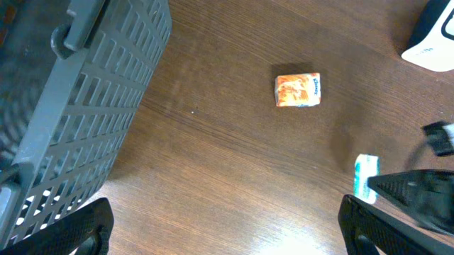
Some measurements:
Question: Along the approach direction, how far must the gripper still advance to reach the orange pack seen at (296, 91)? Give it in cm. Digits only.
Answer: 31.3

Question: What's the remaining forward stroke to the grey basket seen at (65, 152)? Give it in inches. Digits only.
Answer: 4.3

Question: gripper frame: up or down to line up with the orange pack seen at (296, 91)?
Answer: down

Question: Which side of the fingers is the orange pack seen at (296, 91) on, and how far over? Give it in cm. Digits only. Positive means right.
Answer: +11.9

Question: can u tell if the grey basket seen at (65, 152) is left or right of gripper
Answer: left

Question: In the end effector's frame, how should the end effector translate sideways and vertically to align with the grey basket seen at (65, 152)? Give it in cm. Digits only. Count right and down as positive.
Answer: -15.1, +4.2

